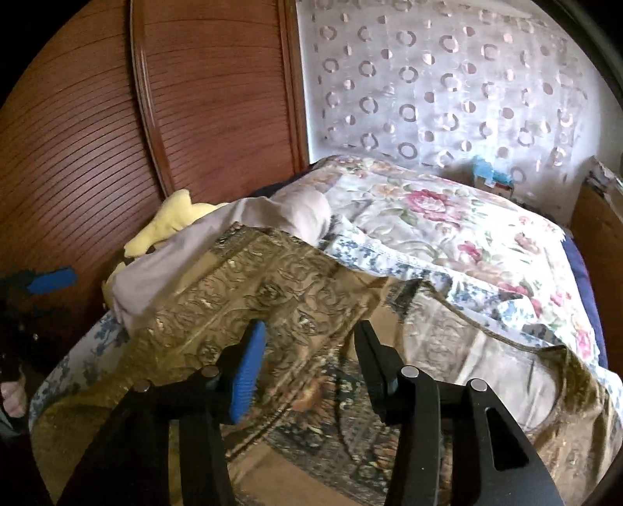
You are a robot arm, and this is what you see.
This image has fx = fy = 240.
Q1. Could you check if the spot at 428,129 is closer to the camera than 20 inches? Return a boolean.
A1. false

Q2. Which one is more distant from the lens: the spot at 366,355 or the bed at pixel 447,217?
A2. the bed at pixel 447,217

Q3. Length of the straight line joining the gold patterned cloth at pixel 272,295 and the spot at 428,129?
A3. about 70.0 inches

